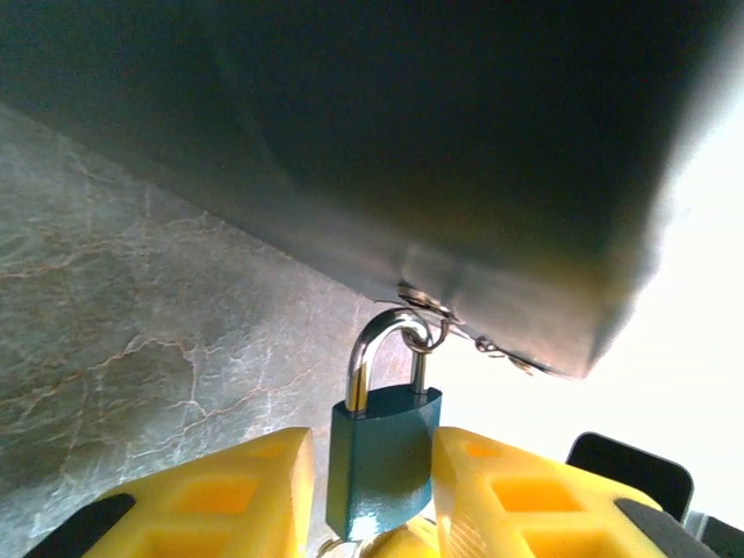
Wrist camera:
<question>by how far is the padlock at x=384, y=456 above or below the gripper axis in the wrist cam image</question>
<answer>0.1cm down</answer>
